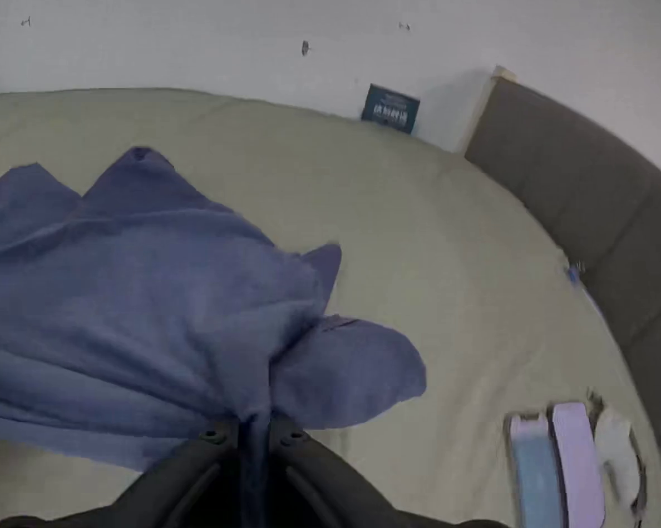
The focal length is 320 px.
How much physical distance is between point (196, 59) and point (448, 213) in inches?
32.76

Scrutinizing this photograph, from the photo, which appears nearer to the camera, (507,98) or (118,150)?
(118,150)

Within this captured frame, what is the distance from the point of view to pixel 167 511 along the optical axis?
0.049m

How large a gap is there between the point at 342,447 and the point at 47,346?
0.705 ft

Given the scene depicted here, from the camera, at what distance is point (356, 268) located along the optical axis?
0.343 meters

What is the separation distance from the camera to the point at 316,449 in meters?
0.083

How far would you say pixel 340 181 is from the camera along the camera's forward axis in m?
0.496

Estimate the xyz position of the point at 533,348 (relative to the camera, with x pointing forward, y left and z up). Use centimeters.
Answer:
(33.9, -25.6, -9.7)

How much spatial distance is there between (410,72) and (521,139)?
0.402 m

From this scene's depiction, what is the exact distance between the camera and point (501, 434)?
0.809 feet

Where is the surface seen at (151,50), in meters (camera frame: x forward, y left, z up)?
(0.721, 0.505, 0.678)

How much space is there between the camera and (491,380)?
0.939 ft

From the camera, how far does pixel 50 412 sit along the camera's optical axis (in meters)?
0.123

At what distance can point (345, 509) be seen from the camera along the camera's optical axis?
0.184 ft

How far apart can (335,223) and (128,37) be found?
92.9cm

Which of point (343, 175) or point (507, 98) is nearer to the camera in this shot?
point (343, 175)

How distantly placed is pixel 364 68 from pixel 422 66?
189 millimetres

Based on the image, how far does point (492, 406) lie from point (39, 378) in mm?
371

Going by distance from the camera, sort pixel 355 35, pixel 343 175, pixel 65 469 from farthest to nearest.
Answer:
pixel 355 35, pixel 343 175, pixel 65 469

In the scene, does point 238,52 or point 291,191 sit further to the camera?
point 238,52

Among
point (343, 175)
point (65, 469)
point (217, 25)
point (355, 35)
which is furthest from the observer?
point (355, 35)

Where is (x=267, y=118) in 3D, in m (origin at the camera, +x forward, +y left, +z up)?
(0.686, 0.134, 0.345)

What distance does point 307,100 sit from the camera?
91.7 cm
